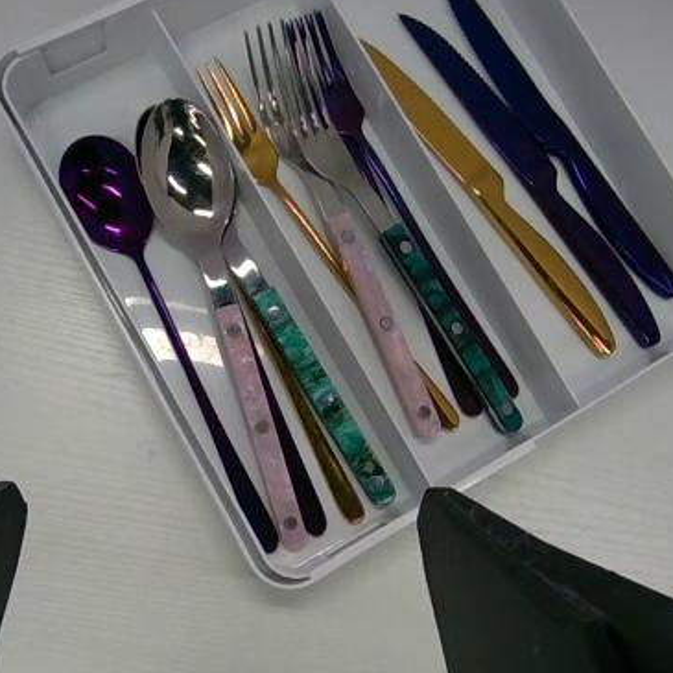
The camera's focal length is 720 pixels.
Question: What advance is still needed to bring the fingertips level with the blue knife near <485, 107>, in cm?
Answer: Roughly 28.0 cm.

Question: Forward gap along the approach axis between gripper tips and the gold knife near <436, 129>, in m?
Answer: Roughly 0.266 m.

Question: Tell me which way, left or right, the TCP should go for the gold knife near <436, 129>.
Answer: Right.

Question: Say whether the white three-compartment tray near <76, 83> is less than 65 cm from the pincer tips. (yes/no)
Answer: Yes.

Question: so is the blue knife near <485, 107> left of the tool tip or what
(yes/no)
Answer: No.

